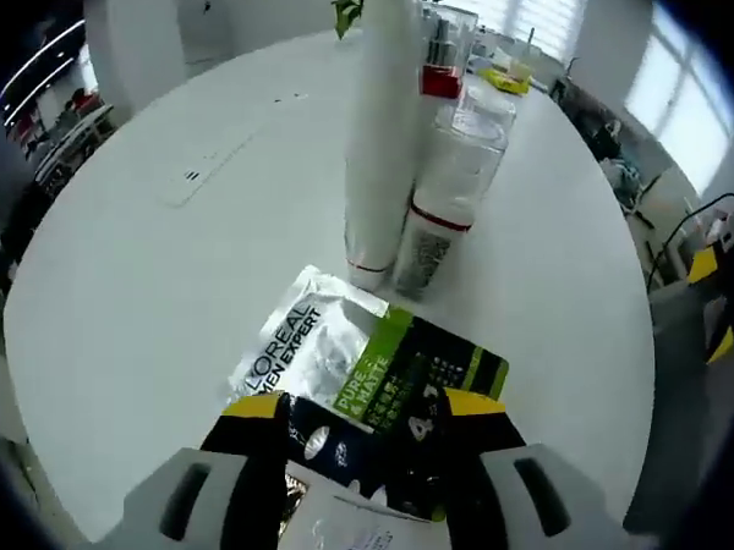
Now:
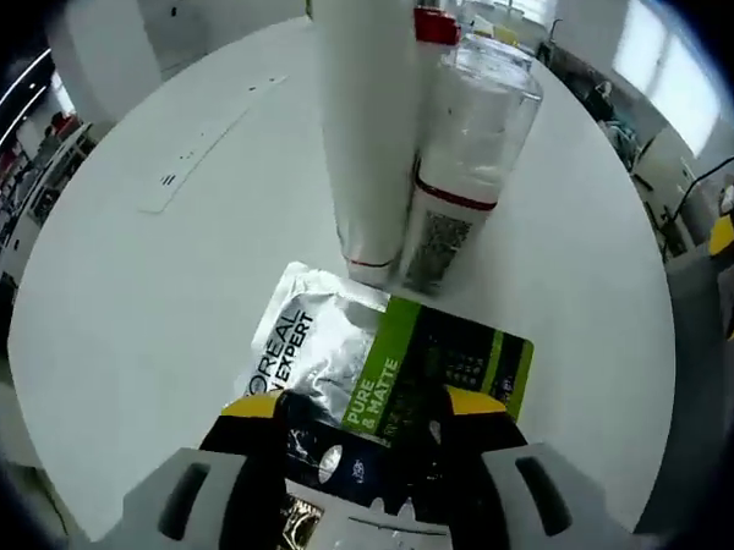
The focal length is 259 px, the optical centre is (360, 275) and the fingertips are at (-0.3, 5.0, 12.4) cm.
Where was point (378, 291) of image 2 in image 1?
[378, 299]
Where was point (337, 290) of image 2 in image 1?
[344, 293]
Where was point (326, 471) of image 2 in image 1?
[312, 450]
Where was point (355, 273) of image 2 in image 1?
[358, 277]
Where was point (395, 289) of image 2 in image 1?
[390, 294]
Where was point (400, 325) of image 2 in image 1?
[394, 329]
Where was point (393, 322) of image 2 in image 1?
[388, 326]
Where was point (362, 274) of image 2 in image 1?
[364, 278]
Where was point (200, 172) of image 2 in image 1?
[222, 174]
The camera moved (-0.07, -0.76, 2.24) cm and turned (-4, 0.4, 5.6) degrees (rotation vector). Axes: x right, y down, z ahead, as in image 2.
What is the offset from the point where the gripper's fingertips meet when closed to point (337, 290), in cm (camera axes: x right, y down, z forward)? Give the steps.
Match in image 1: (344, 293)
Lens distortion: small
Corrected for the turn = (344, 293) rotated by (4, -0.4, -5.6) degrees = (343, 276)
Parallax in y = 276 − 290 = -14 px
Pixels from centre = 276 − 275 = 1 px
Depth = (focal length × move down − pixels from centre × move ahead) / parallax = (259 × (-0.76) − 1 × 2.24) / (-14) = (-196.84 − 2.24) / (-14) = -199.08 / (-14) = 14.2 cm
Right of the camera = (x − centre x) × depth / focal length = (337 − 360) × 14.2 / 259 = -1.3 cm
Down from the camera = (y − centre y) × depth / focal length = (290 − 275) × 14.2 / 259 = 0.8 cm
From the fingertips = (right, down, depth) − fingertips = (-1.3, 0.8, 14.2) − (-0.3, 5.0, 12.4) = (-1.0, -4.2, 1.8) cm
Between the fingers? no
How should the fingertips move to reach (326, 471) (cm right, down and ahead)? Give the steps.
Match in image 1: (312, 450)
Lens distortion: too large to triangulate
Depth ≈ 10.1 cm
Right of the camera ≈ -1.7 cm
Down from the camera ≈ 9.8 cm
From the fingertips = (right, down, depth) − fingertips = (-1.7, 9.8, 10.1) − (-0.3, 5.0, 12.4) = (-1.4, 4.8, -2.3) cm
Between the fingers? no
